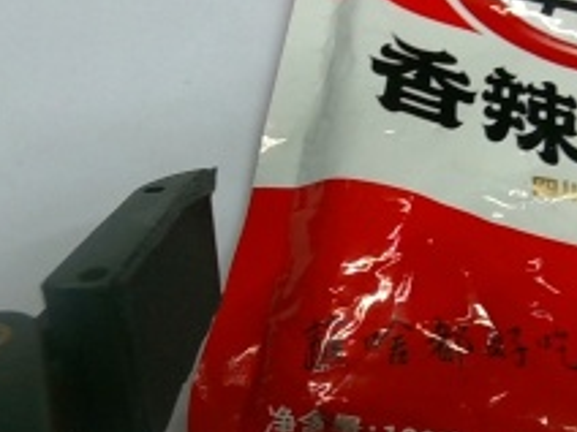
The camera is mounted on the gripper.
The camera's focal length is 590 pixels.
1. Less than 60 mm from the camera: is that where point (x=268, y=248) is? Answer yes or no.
No
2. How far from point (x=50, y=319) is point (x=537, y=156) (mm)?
Looks like 108 mm.
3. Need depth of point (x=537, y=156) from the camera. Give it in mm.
It's 133 mm away.
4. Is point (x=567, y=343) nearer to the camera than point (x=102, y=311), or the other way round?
The closer one is point (x=102, y=311).
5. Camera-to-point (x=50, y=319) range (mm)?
Close to 74 mm.
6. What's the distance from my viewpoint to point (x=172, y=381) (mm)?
The depth is 85 mm.
